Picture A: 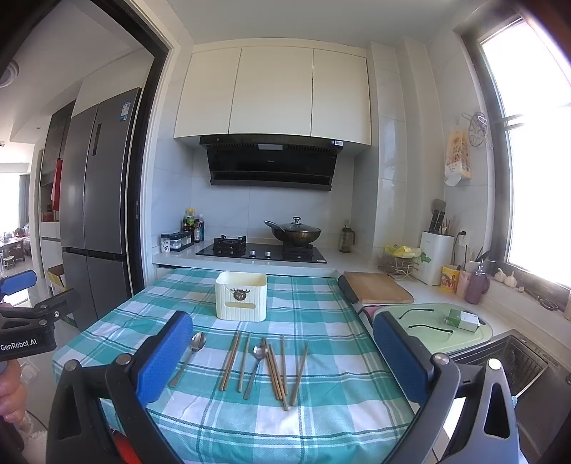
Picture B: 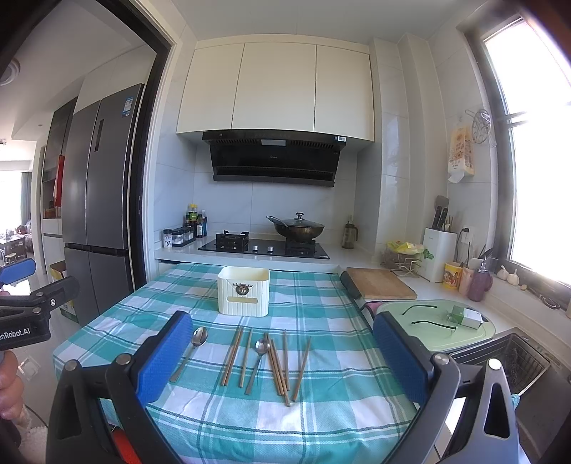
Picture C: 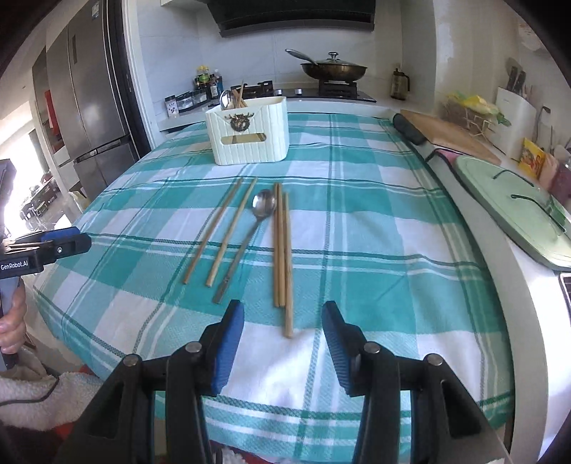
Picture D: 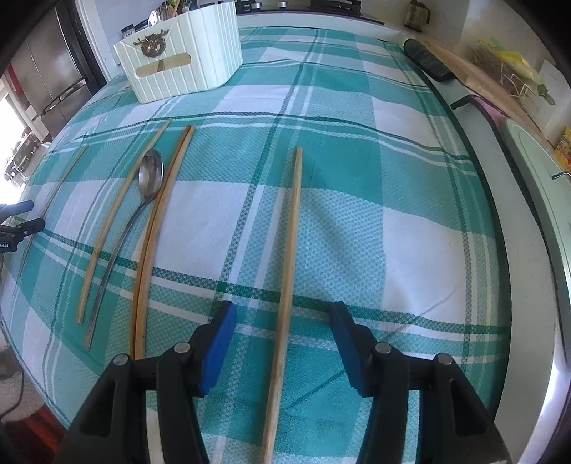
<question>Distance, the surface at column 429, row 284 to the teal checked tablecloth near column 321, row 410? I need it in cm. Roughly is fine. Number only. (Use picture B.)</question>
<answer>82</answer>
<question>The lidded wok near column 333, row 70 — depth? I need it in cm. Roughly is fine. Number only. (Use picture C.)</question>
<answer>70</answer>
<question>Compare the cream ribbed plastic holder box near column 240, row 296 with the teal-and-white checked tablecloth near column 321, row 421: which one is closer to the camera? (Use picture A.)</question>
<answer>teal-and-white checked tablecloth</answer>
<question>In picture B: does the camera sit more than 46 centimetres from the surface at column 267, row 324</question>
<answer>yes</answer>
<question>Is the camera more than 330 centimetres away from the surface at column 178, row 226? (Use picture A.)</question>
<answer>no</answer>
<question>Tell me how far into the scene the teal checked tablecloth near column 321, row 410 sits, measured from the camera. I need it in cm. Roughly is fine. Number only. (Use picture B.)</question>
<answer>32</answer>
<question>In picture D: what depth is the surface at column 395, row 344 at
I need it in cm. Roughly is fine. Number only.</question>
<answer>11</answer>
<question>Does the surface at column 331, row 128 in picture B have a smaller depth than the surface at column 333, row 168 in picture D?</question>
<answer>no</answer>
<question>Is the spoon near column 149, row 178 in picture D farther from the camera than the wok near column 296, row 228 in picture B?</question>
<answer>no</answer>
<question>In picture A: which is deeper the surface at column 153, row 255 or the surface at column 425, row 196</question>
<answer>surface at column 153, row 255</answer>
